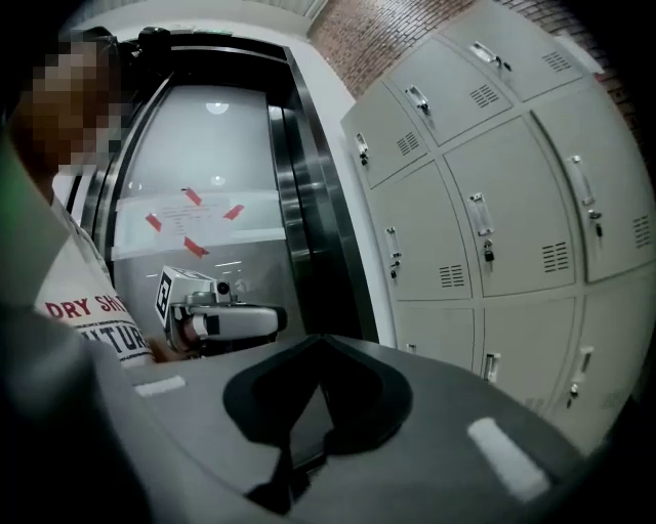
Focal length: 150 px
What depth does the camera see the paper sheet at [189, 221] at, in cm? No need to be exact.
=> 45cm
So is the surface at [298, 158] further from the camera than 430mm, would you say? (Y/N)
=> Y
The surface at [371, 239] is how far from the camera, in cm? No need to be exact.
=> 61cm
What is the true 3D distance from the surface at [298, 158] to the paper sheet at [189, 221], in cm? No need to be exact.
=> 55cm
